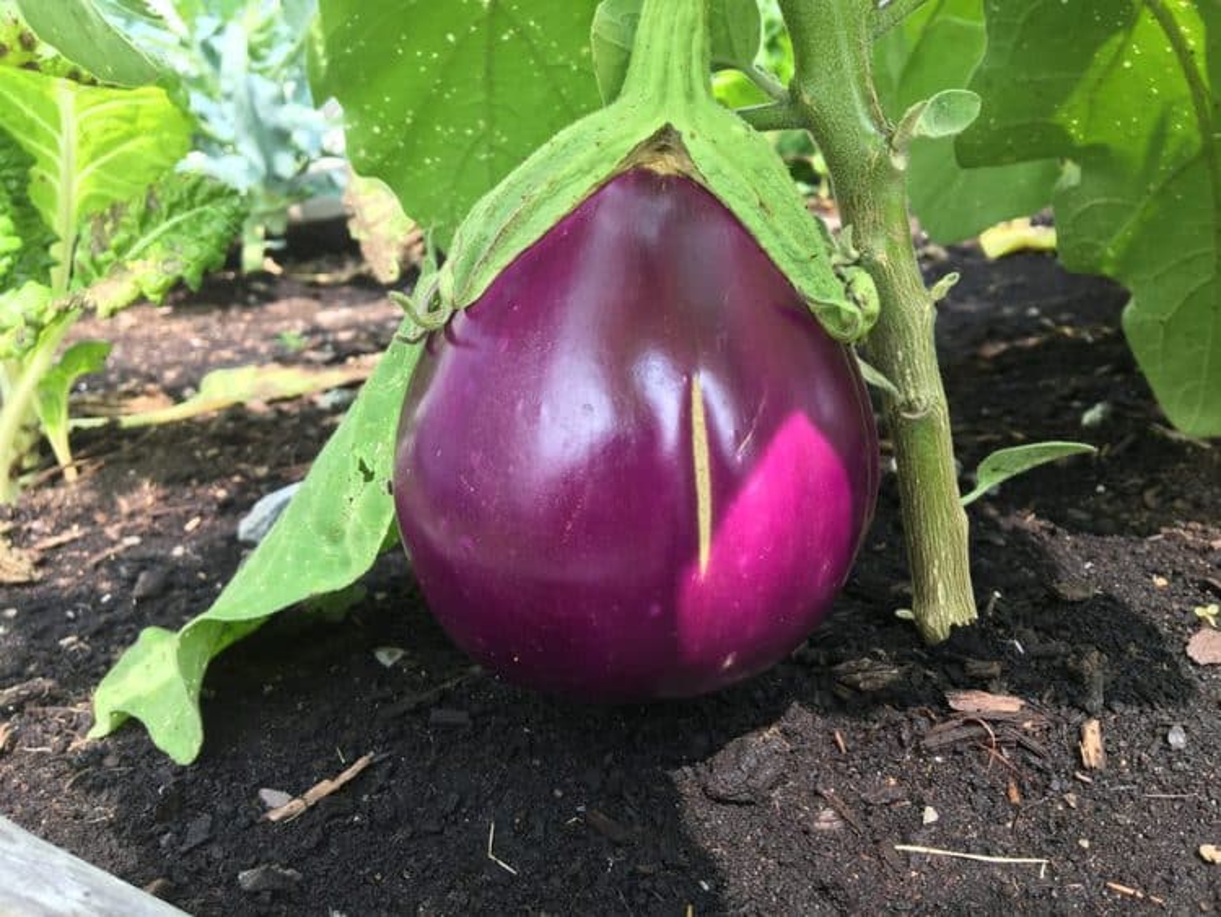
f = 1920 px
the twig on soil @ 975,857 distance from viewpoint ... 46.5 centimeters
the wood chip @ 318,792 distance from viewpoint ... 49.8 centimeters
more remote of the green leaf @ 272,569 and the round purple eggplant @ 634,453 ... The green leaf
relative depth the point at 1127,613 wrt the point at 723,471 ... 12.5 centimeters
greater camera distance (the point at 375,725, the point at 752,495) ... The point at 375,725
